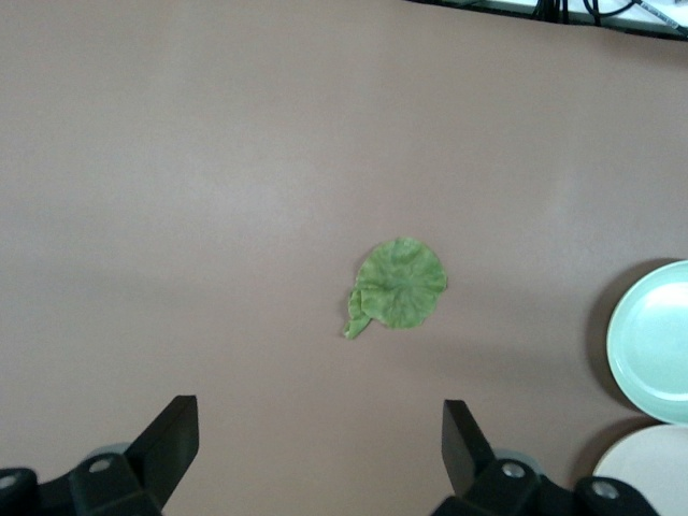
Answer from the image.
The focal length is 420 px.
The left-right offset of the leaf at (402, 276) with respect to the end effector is 8.0 cm right.
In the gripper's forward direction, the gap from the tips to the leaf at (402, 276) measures 36.8 cm.
